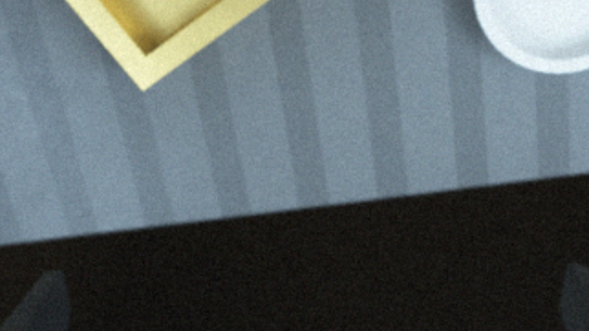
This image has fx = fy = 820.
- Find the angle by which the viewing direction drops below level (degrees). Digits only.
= 65
